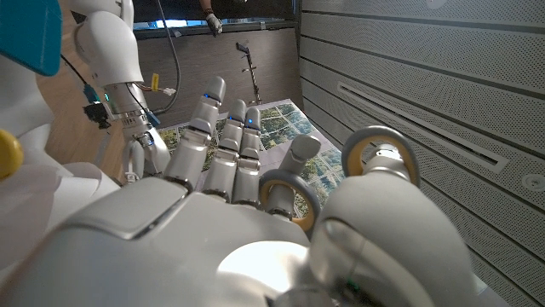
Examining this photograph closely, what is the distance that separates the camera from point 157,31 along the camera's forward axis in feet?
5.203

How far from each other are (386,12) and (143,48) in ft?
6.064

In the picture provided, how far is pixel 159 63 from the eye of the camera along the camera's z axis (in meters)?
1.642

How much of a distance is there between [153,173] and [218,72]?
5.612 feet

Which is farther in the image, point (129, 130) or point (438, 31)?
point (438, 31)

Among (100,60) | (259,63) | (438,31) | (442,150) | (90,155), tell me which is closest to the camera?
(100,60)

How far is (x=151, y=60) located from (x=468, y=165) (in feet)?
7.661

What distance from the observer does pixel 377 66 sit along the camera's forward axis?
1.365 metres

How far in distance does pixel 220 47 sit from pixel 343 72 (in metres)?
1.166

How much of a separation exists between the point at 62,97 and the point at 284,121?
831 mm

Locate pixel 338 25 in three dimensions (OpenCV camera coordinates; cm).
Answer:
(52.5, -104.6, 159.4)

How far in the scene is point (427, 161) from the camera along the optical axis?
3.959 feet

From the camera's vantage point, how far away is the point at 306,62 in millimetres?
2103

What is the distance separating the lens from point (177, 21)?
5.410ft

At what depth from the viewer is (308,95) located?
222.2 cm

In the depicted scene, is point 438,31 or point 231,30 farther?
point 231,30

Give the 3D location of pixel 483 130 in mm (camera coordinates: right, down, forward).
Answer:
(1029, -133, 941)

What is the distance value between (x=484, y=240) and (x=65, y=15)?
6.540ft

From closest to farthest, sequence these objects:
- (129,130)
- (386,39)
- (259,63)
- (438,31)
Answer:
(129,130) → (438,31) → (386,39) → (259,63)

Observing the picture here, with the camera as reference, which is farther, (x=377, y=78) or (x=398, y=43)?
(x=377, y=78)

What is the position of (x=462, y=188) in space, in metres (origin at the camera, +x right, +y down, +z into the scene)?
(1.060, 0.148, 1.075)

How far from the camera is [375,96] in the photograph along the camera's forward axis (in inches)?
56.51

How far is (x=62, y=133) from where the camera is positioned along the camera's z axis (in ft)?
1.341
